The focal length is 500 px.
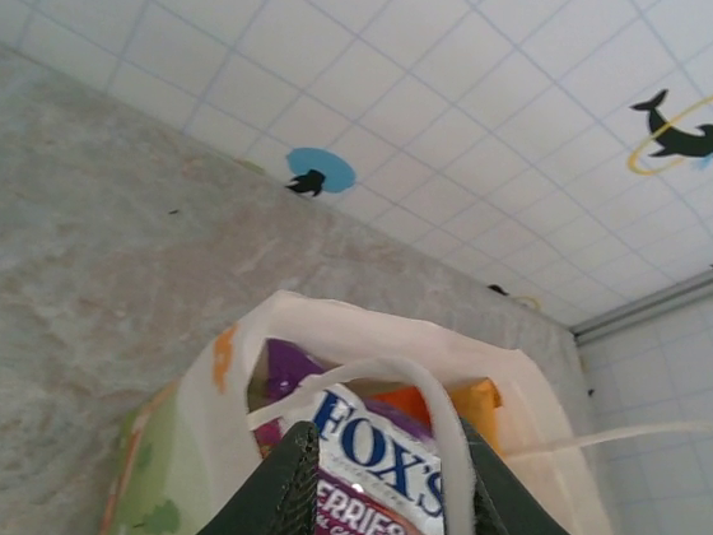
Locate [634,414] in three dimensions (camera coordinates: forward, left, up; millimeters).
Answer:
(831, -478, -252)

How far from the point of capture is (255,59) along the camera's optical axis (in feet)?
1.560

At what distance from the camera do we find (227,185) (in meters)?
0.532

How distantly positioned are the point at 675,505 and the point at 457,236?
21.11 inches

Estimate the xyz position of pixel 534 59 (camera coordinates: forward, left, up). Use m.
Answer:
(0.476, -0.172, 0.201)

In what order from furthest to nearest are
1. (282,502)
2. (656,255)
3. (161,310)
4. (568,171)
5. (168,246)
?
(656,255), (568,171), (168,246), (161,310), (282,502)

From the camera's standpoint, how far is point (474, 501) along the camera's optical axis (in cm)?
6.8

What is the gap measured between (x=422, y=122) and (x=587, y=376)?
0.641 metres

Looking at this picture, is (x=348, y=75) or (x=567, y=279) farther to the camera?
(x=567, y=279)

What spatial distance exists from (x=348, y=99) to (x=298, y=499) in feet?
1.600

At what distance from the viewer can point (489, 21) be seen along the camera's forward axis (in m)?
0.445

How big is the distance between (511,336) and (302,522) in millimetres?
726

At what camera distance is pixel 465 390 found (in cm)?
26.1

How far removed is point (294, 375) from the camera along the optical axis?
226mm

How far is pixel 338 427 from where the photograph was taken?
0.688ft

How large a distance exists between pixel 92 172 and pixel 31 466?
0.792ft

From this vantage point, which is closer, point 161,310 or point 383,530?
point 383,530

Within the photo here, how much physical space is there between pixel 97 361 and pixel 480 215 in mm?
489

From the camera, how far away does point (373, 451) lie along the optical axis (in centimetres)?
21.1

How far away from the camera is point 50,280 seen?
377mm

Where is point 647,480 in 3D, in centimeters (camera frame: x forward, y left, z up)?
(78.0, -47.1, -34.5)

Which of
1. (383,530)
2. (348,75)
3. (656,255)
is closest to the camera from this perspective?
(383,530)
